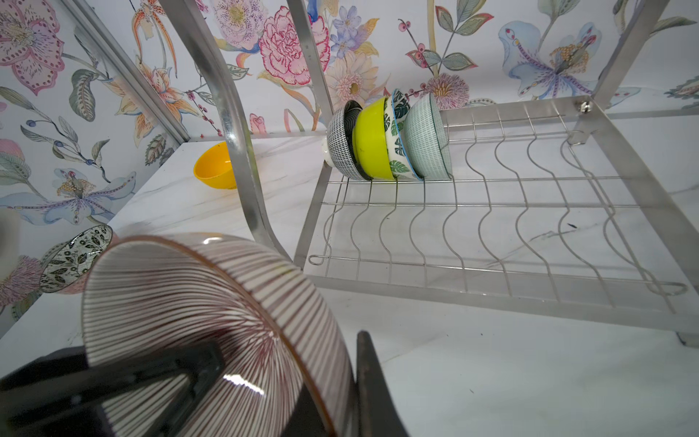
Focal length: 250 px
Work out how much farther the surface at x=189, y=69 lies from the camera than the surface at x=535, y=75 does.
0.160 m
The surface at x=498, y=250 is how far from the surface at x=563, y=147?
0.206 m
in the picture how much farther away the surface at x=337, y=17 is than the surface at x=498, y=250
0.133 m
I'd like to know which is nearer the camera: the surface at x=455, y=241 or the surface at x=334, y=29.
the surface at x=455, y=241
